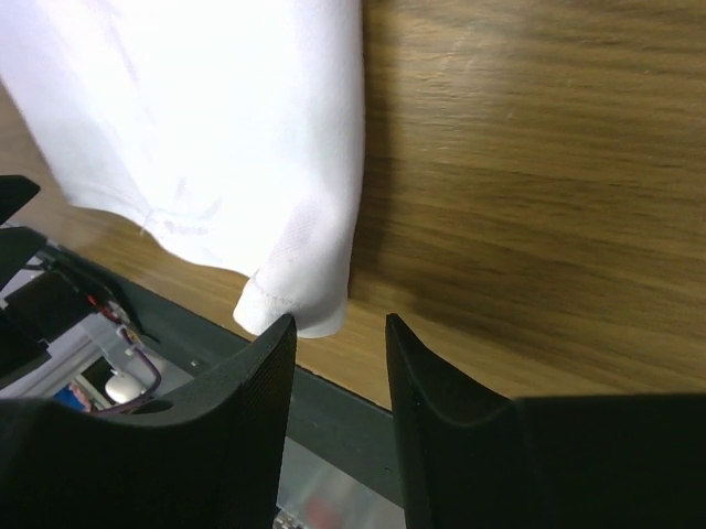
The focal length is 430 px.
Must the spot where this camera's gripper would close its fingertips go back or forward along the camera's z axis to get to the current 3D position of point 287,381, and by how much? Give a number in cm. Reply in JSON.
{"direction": "back", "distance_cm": 2.2}

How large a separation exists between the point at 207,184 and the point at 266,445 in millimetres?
108

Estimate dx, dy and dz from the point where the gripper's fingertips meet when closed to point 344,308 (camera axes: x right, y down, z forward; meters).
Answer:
(0.002, -0.005, 0.009)

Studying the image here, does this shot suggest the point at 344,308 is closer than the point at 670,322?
No

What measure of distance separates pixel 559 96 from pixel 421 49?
0.099 ft

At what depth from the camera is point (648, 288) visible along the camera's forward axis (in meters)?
0.10

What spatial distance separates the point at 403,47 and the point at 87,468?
0.306 feet

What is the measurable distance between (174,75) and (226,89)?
2.5cm

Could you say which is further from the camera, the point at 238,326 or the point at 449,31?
the point at 238,326

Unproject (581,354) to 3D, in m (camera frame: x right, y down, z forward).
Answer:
(0.063, 0.024, 0.120)

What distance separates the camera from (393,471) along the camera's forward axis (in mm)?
269

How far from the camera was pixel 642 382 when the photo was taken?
0.373 feet

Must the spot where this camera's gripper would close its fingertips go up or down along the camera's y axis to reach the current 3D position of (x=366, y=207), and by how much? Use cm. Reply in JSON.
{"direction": "up", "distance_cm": 3.8}

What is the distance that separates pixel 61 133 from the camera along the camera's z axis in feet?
0.72

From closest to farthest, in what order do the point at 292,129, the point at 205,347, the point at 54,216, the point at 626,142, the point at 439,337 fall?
1. the point at 626,142
2. the point at 292,129
3. the point at 439,337
4. the point at 205,347
5. the point at 54,216

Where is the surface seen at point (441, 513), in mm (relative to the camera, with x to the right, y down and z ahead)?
(13, 37, 65)

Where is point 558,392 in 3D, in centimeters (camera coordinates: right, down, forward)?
(6.4, 4.0, 13.6)

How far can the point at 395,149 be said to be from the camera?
11.3 cm

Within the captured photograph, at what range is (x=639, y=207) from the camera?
8.6 centimetres

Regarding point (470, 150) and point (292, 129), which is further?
point (292, 129)

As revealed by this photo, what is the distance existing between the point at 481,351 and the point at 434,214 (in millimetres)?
54

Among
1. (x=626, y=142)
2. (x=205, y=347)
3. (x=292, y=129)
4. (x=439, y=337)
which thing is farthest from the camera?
(x=205, y=347)

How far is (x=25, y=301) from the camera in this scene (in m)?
0.41

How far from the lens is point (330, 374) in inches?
9.19

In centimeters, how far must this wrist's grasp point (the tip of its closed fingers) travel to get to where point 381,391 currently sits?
7.7

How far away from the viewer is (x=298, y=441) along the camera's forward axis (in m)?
0.36

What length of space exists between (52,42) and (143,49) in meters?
0.07
